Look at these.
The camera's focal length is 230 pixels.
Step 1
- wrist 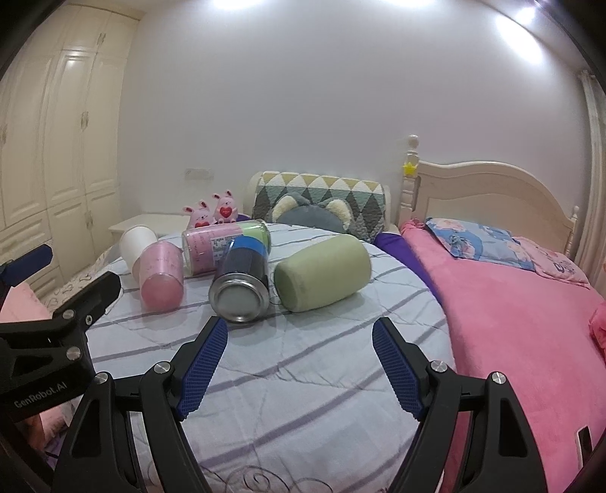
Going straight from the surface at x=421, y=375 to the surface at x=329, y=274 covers 18.8 cm.
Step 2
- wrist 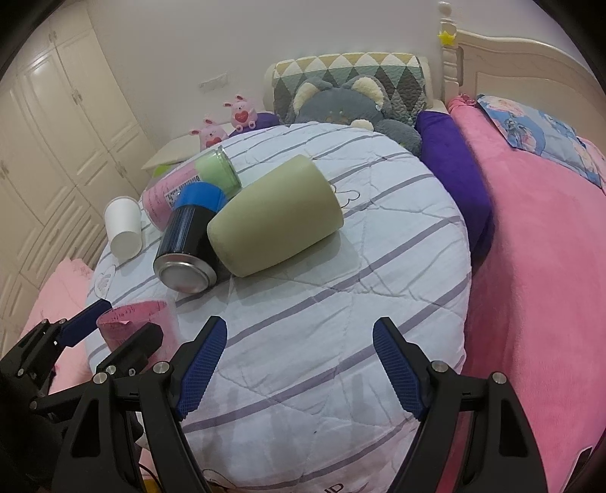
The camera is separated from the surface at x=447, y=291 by 16.1 cm.
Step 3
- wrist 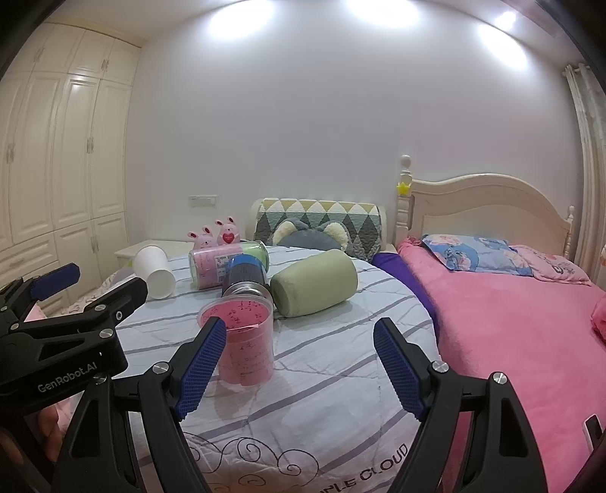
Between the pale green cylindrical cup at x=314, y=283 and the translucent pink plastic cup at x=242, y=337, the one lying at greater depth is the pale green cylindrical cup.
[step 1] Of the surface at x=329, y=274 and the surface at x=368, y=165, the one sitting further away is the surface at x=368, y=165.
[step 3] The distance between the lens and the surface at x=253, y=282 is 26.7 cm.
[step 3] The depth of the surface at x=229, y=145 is 133.1 cm.
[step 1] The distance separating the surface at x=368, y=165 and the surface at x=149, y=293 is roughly 122.7 cm.
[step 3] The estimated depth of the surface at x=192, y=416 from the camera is 14.1 cm.
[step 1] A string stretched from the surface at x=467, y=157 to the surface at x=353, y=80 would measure 78.8 cm.
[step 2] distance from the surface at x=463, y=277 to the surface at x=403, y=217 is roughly 8.3 cm
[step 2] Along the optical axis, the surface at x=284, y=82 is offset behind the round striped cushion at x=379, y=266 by 62.7 cm.
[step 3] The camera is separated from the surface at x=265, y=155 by 131.2 cm.
